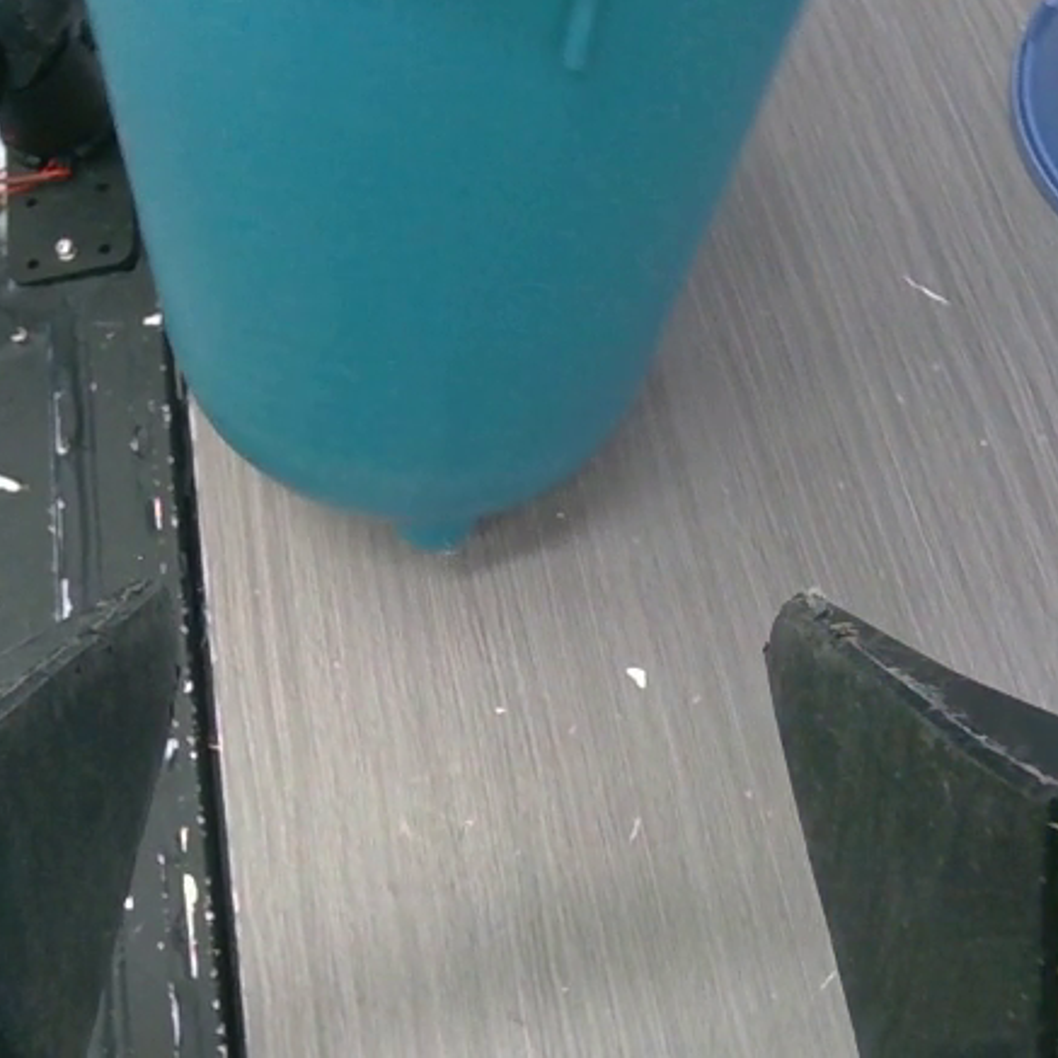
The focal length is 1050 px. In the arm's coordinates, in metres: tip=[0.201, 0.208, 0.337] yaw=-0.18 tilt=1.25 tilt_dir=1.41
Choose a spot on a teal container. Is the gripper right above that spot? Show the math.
Teal container: at (437, 83)
Spot straight below the gripper: (519, 807)
Error right in the picture ≈ -0.011 m
Error up in the picture ≈ 0.130 m
Picture right, in the arm's axes = (cos(yaw), sin(yaw)) = (cos(-0.18), sin(-0.18)) = (0.984, -0.179)
Picture up, in the arm's axes = (-sin(yaw), cos(yaw)) = (0.179, 0.984)
Move = error right · picture right + error up · picture up = -0.011 · (0.984, -0.179) + 0.130 · (0.179, 0.984) = (0.012, 0.130) m
New position = tip + move = (0.201, 0.208) + (0.012, 0.130) = (0.213, 0.338) m
Length of the move = √(0.012² + 0.130²) = 0.131 m
Lined up (within 0.02 m)? 0.131 ≥ 0.02, so no
